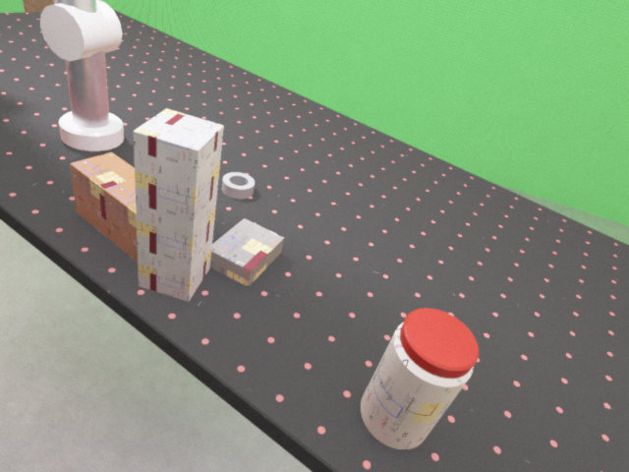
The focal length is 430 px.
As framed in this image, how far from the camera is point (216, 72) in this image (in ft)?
3.817

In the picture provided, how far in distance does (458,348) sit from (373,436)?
0.133 meters

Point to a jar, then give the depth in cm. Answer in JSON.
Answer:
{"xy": [418, 378], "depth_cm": 36.0}

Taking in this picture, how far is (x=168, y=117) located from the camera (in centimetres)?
43.5

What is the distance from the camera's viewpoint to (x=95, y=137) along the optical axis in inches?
27.93

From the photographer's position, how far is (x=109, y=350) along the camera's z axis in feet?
4.398

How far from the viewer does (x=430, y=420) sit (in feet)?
1.287

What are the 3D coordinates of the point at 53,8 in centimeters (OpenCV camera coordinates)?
(-36.4, -31.8, 60.2)

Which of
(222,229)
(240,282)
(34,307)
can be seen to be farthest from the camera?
(34,307)

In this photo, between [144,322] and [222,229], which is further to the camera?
[222,229]

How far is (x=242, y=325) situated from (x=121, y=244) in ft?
0.642

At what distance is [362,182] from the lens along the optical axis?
85.0cm

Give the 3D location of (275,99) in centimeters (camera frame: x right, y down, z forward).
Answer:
(-9.9, -34.7, 109.8)

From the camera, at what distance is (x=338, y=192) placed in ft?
2.622

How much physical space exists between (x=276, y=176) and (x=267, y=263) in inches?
9.99

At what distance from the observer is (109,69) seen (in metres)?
1.019

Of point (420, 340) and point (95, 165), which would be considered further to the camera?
point (95, 165)

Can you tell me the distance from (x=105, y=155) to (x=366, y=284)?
1.307 ft

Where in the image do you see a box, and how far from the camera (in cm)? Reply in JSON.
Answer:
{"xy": [245, 252], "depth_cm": 56.5}
